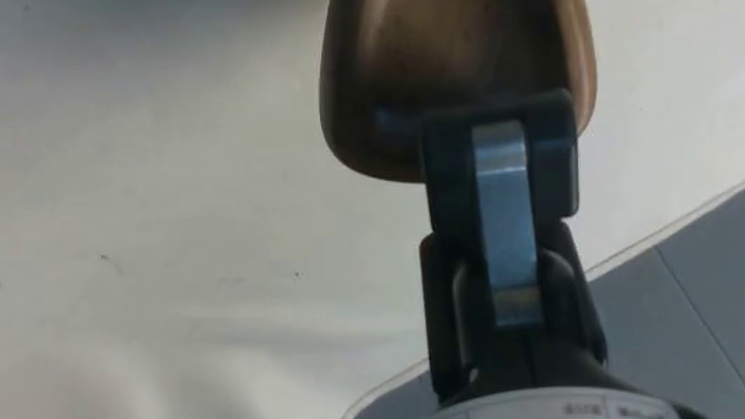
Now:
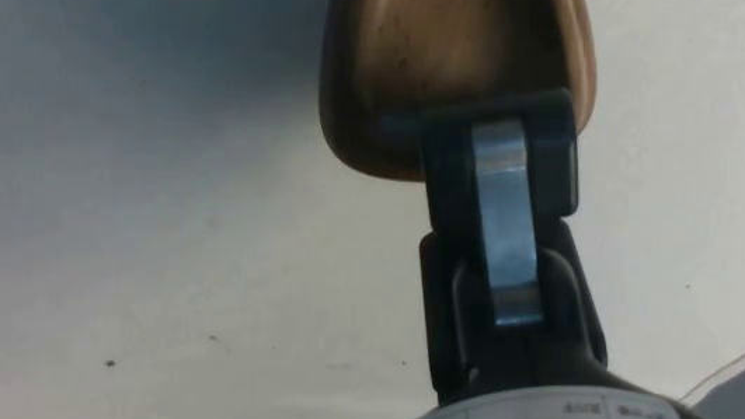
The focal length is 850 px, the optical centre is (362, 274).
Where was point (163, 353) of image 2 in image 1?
[49, 273]
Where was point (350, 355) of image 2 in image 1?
[241, 267]
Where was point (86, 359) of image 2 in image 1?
out of view
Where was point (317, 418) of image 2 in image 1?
[209, 325]
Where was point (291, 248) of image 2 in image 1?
[182, 171]
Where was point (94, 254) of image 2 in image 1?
out of view
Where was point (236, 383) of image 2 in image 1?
[126, 297]
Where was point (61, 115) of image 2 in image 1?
out of view
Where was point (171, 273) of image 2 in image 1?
[57, 197]
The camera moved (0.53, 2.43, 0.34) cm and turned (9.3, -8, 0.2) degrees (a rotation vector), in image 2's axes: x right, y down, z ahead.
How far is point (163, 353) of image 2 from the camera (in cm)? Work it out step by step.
In image 1: (49, 273)
Lens distortion: small
Corrected for the turn = (49, 273) rotated by (-9.3, 8, -0.2) degrees = (175, 410)
Disparity in y = 410 - 353 = 57 px
Pixels from centre = 410 - 274 = 136 px
Depth = (focal length * move down - pixels from centre * move ahead) / disparity = (850 * 2.43 - 136 * 0.34) / 57 = (2065.5 - 46.24) / 57 = 2019.26 / 57 = 35.4 cm
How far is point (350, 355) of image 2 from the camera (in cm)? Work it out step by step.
In image 1: (241, 267)
Lens distortion: small
Corrected for the turn = (241, 267) rotated by (-9.3, 8, -0.2) degrees = (360, 406)
Disparity in y = 406 - 355 = 51 px
Pixels from centre = 406 - 274 = 132 px
Depth = (focal length * move down - pixels from centre * move ahead) / disparity = (850 * 2.43 - 132 * 0.34) / 51 = (2065.5 - 44.88) / 51 = 2020.62 / 51 = 39.6 cm
